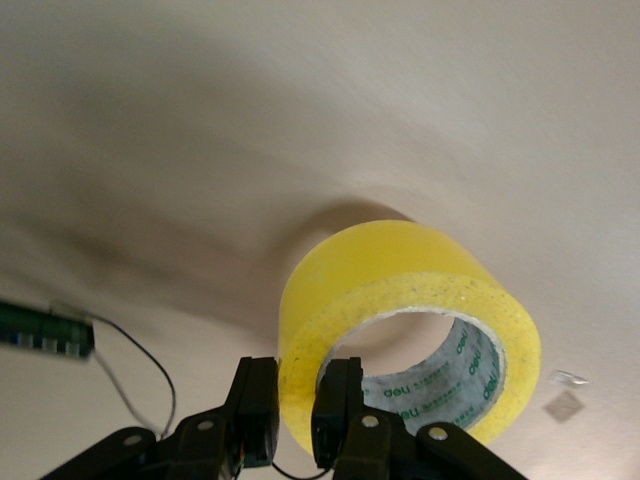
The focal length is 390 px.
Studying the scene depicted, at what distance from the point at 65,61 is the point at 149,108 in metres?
0.039

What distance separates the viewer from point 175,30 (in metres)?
0.174

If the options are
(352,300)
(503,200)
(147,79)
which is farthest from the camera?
(503,200)

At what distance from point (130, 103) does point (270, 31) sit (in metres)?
0.075

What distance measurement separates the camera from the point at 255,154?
20.1 centimetres

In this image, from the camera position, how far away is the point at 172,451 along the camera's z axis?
96mm

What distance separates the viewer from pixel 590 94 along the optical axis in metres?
0.211

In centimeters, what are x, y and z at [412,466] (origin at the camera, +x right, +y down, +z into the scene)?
(2.1, 5.3, 9.2)

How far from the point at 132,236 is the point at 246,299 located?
0.073 m

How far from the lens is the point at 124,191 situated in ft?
0.654

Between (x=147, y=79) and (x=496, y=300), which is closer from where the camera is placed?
(x=496, y=300)

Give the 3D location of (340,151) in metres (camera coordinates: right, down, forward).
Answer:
(0.009, -0.049, 0.206)

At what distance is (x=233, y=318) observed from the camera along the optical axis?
237 millimetres

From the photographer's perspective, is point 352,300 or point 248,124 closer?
point 352,300

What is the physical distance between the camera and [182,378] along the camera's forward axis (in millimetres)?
250

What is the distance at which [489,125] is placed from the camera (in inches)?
8.30

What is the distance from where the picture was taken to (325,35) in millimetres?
183

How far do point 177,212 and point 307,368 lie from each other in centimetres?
12.2

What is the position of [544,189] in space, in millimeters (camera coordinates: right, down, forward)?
(133, -33, 230)

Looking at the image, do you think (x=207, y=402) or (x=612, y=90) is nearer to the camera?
(x=612, y=90)

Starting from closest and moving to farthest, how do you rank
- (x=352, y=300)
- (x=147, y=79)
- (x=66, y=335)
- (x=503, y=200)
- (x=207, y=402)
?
(x=352, y=300) → (x=147, y=79) → (x=66, y=335) → (x=503, y=200) → (x=207, y=402)

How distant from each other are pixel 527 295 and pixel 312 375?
0.192 meters
